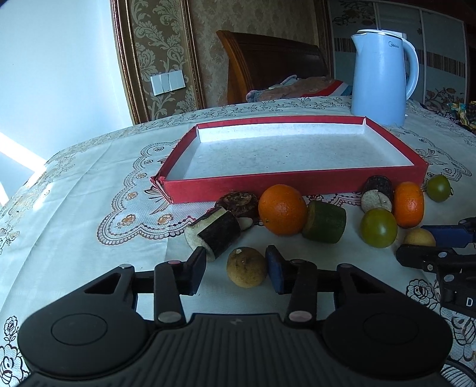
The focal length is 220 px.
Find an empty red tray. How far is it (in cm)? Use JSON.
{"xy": [238, 186], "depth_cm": 21.5}
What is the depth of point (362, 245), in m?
0.161
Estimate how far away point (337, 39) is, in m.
2.602
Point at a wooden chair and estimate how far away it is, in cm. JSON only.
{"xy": [268, 65], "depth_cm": 130.2}
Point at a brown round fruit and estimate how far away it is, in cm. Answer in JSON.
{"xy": [246, 267], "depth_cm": 13.1}
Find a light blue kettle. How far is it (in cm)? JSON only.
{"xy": [382, 76], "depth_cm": 36.0}
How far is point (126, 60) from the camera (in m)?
0.662
